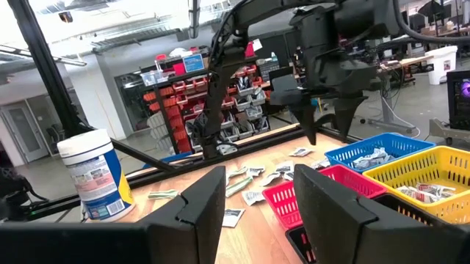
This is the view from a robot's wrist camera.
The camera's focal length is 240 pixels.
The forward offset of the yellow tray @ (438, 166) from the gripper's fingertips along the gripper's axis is 25 centimeters.
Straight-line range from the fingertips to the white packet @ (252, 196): 41 centimeters.
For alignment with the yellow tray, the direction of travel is right.
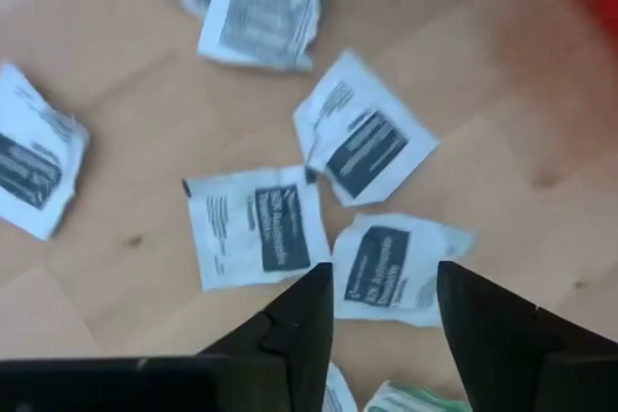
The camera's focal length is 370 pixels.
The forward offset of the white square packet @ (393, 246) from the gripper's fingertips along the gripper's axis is 4 centimeters.
